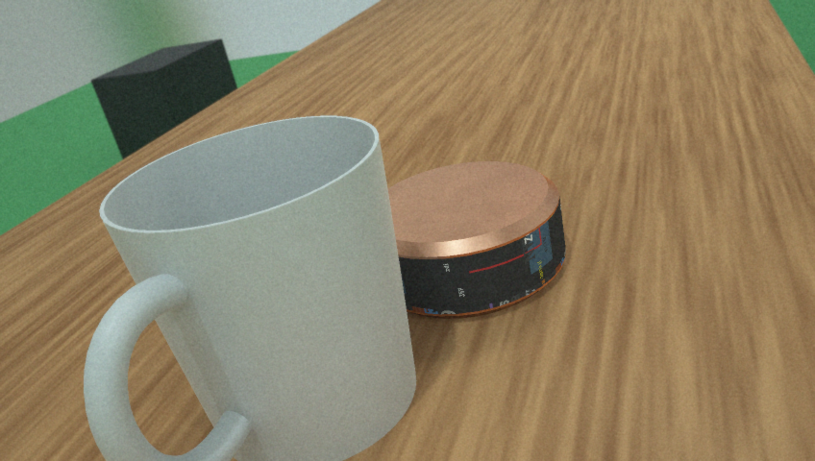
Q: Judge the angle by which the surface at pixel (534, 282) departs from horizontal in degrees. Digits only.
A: 90
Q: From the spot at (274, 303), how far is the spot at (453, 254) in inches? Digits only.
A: 3.5
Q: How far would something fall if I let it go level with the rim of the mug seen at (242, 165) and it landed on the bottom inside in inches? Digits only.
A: 3.5
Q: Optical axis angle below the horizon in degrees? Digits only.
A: 26
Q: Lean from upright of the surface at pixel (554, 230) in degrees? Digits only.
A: 0
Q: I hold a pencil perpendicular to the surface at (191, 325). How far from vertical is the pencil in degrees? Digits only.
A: 86
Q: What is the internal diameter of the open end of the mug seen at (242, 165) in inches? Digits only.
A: 3.3
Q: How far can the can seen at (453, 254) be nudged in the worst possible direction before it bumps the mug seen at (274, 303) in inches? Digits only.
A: 0.5
